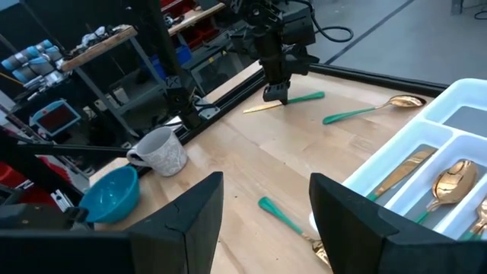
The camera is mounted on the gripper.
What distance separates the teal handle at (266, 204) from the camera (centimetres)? Approx. 45.2 cm.
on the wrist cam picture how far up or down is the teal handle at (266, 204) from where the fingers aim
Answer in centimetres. Down by 21.7 cm.
